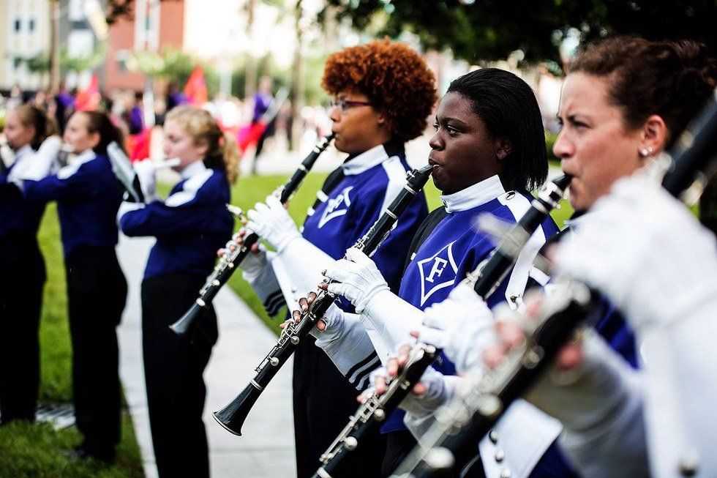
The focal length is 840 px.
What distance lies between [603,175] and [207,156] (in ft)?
9.82

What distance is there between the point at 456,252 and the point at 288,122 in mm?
25456

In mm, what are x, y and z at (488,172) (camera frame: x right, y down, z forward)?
(399, -205, 2580)

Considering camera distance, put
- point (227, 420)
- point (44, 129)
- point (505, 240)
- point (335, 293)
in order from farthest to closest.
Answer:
point (44, 129) → point (227, 420) → point (335, 293) → point (505, 240)

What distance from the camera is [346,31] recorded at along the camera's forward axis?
7328mm

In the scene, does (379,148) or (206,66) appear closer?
(379,148)

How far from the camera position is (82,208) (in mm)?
4820

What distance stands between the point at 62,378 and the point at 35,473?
1.76 metres

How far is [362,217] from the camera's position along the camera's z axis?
328 centimetres

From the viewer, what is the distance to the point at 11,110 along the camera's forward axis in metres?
5.77

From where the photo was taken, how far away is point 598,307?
1503 millimetres

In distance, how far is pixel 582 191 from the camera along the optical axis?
5.65 ft

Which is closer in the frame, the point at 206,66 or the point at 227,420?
the point at 227,420

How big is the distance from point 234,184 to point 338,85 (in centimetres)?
149

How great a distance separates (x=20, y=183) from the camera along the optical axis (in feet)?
16.9

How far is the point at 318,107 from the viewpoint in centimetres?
3809

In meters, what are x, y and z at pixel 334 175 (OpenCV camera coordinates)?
(-0.10, -0.28, 3.69)

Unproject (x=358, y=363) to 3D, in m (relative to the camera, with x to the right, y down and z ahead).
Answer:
(0.00, 0.43, 2.89)

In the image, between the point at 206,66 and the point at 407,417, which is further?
the point at 206,66

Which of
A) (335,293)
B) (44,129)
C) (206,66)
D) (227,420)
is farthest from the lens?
(206,66)

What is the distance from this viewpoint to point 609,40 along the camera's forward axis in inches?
72.8

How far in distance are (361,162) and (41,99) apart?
69.6 feet

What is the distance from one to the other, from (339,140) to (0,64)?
5652cm
